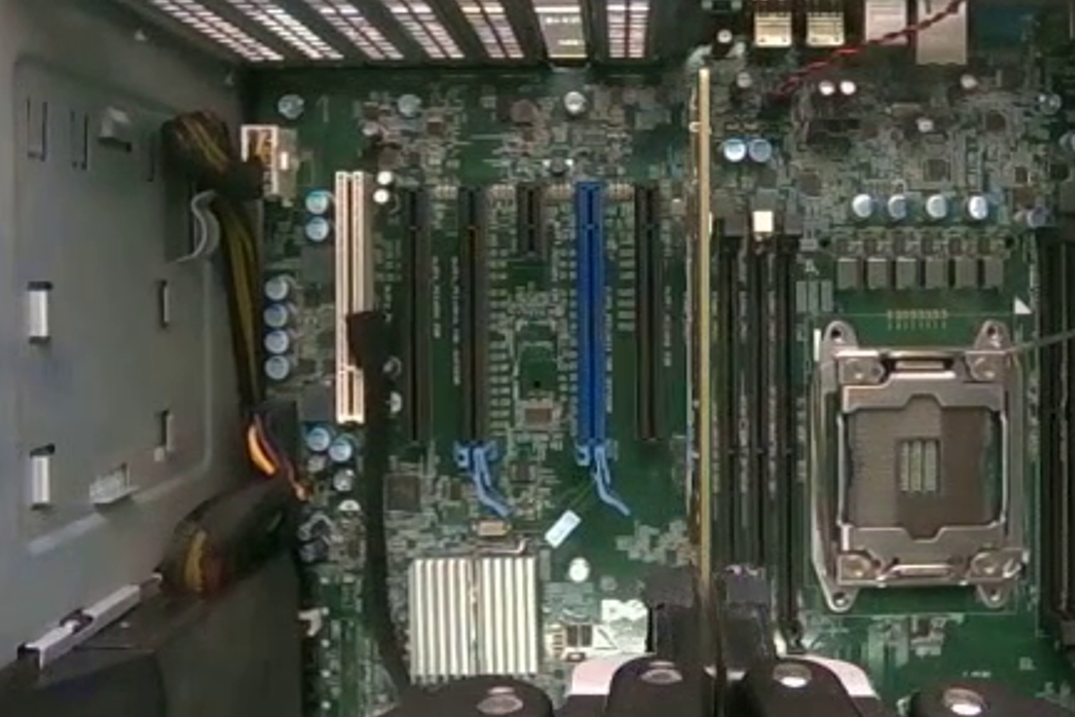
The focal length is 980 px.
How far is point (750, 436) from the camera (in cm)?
34.5
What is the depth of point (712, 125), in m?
0.349
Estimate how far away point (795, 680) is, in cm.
11.3
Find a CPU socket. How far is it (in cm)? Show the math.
Position in the image: (919, 474)
Edge pixels: (915, 350), (921, 586)
Span in pixels = √((921 - 915)² + (586 - 350)²) = 236 px
Real span ≈ 8.3 cm
Depth = focal length · real span / span in pixels = 980 · 8.3 / 236 = 34.5 cm
